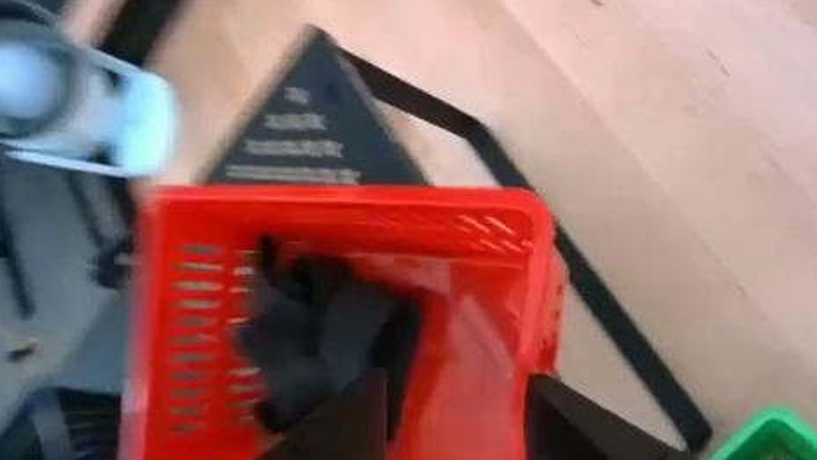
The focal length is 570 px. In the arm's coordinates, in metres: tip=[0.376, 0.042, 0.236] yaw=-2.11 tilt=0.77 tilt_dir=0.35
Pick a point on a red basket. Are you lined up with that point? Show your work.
Red basket: pixel (342, 354)
Where the gripper would land if it went straight down: (686, 368)
Error right in the picture ≈ -0.062 m
Error up in the picture ≈ 0.008 m
Picture right, in the arm's axes = (cos(yaw), sin(yaw)) = (cos(-2.11), sin(-2.11)) = (-0.513, -0.858)
Picture up, in the arm's axes = (-sin(yaw), cos(yaw)) = (0.858, -0.513)
Move = error right · picture right + error up · picture up = -0.062 · (-0.513, -0.858) + 0.008 · (0.858, -0.513) = (0.039, 0.049) m
Target = tip + move = (0.376, 0.042) + (0.039, 0.049) = (0.415, 0.091) m
Length of the move = √(0.039² + 0.049²) = 0.063 m
Lined up (within 0.02 m)? 0.063 ≥ 0.02, so no
